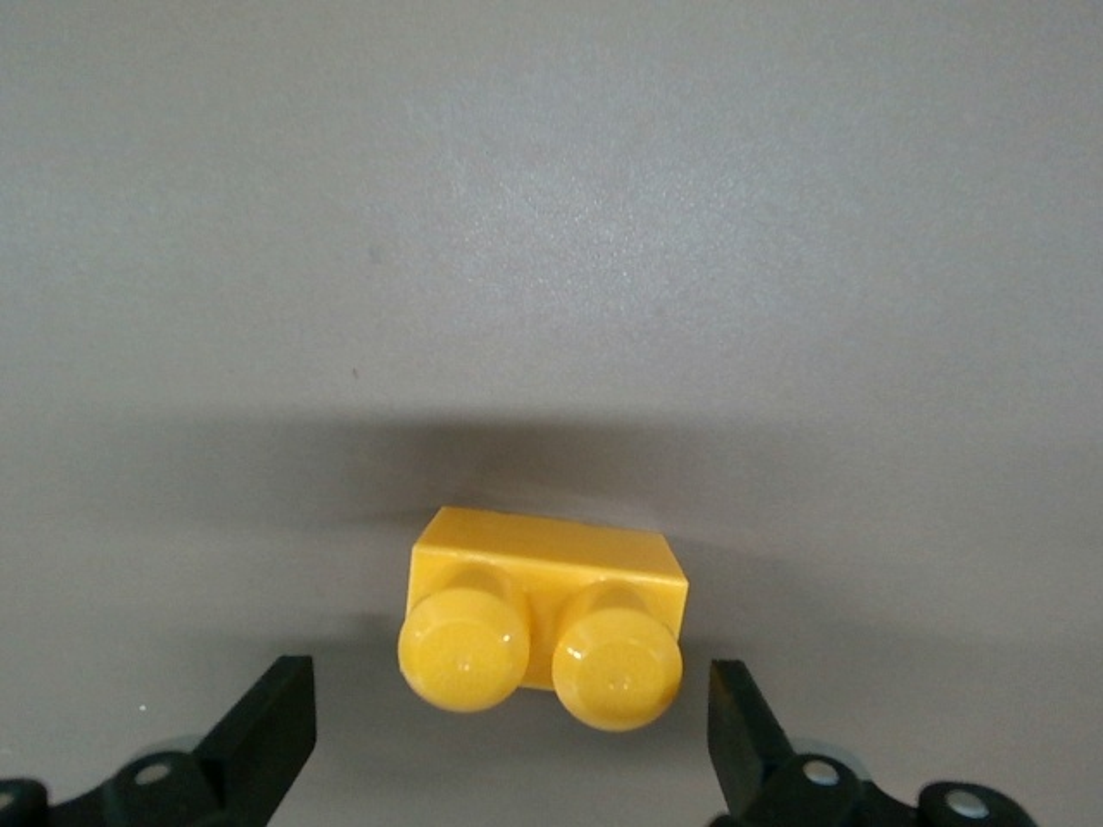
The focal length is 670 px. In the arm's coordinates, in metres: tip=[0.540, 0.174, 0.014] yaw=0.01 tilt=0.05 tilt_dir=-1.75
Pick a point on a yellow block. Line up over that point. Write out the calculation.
Yellow block: pixel (543, 621)
Going straight down, the gripper lands at: (520, 632)
Offset right in the image ~ 0.007 m
Offset up in the image ~ 0.019 m
Image right, in the arm's axes = (cos(yaw), sin(yaw)) = (cos(0.01), sin(0.01)) = (1.000, 0.010)
Image up, in the arm's axes = (-sin(yaw), cos(yaw)) = (-0.010, 1.000)
Move = offset right * image right + offset up * image up = 0.007 * (1.000, 0.010) + 0.019 * (-0.010, 1.000) = (0.007, 0.019) m
Target = tip + move = (0.540, 0.174) + (0.007, 0.019) = (0.547, 0.193) m
Length of the move = sqrt(0.007**2 + 0.019**2) = 0.02025 m
Lined up to begin with (within 0.02 m)? 0.02025 >= 0.02, so no
